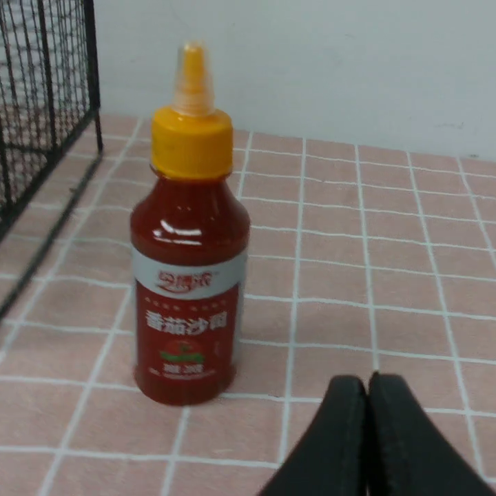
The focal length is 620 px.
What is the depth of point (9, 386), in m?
0.333
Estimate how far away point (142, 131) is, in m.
0.570
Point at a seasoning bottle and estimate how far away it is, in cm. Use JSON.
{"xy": [188, 221], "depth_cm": 28.5}
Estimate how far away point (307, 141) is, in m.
0.603
